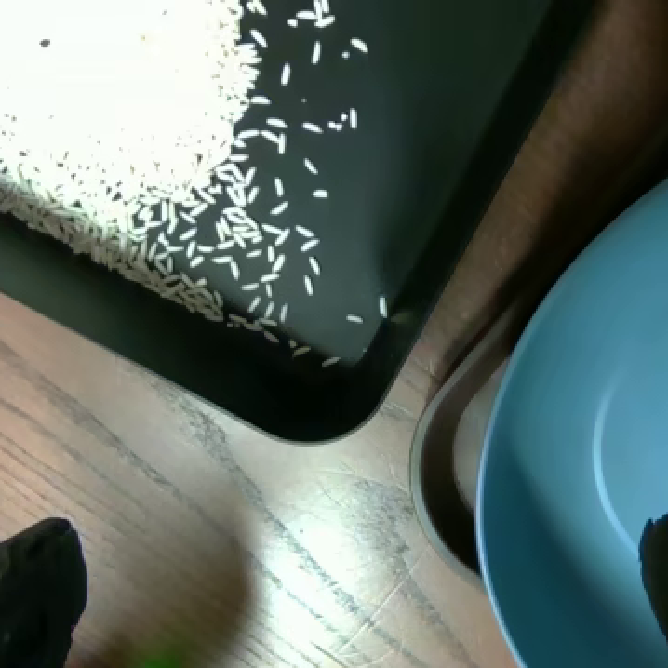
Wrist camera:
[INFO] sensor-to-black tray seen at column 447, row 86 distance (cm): 18.5
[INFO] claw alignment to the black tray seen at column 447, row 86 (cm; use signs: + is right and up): (2.8, 6.0)
